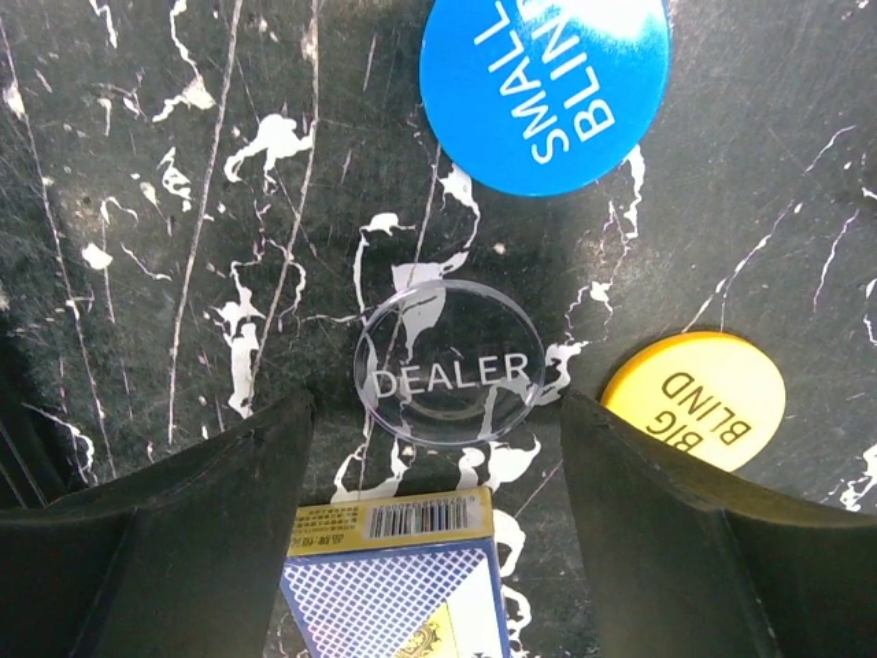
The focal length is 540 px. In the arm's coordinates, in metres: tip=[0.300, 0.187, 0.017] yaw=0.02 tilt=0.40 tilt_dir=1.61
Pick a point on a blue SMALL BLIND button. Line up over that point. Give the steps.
Blue SMALL BLIND button: at (543, 89)
Spot straight below the gripper: (434, 400)
Error right in the picture ≈ 0.023 m
Error up in the picture ≈ 0.081 m
Picture right, in the arm's axes = (cos(yaw), sin(yaw)) = (cos(0.02), sin(0.02)) = (1.000, 0.020)
Picture up, in the arm's axes = (-sin(yaw), cos(yaw)) = (-0.020, 1.000)
Move = error right × picture right + error up × picture up = 0.023 × (1.000, 0.020) + 0.081 × (-0.020, 1.000) = (0.021, 0.081) m
New position = tip + move = (0.300, 0.187) + (0.021, 0.081) = (0.321, 0.268) m
Length of the move = √(0.021² + 0.081²) = 0.084 m
Lined up already (within 0.02 m)? 0.084 ≥ 0.02, so no
